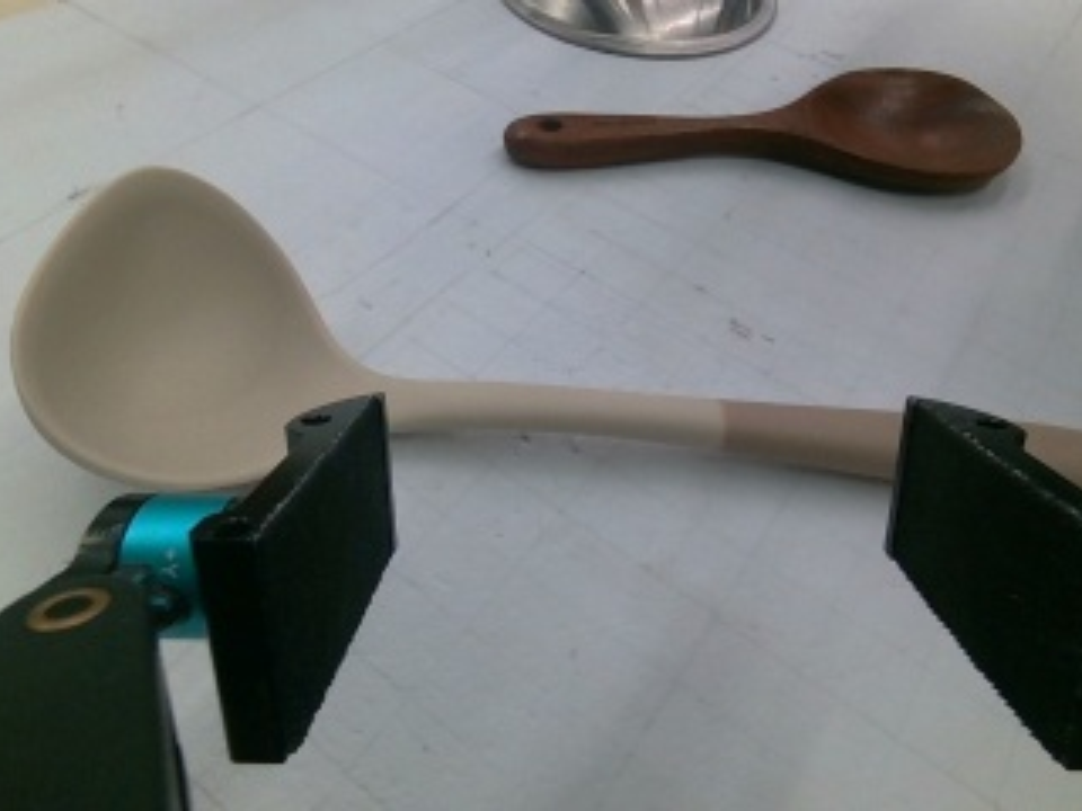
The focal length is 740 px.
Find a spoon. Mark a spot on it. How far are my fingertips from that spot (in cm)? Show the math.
Where the fingertips would meet: pixel (634, 453), depth ≈ 11.4 cm
Spoon: pixel (897, 126), depth ≈ 30.5 cm
Forward = object depth - fingertip depth = 30.5 - 11.4 = 19.1 cm
Right of the fingertips ≈ 12.6 cm
Down from the fingertips ≈ -12.4 cm
Straight-line distance = √(forward² + right² + down²) = √(19.1² + 12.6² + (-12.4)²) = 26.0 cm
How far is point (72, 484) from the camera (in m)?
0.189
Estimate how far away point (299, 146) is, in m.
0.280
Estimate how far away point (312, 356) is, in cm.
21.0
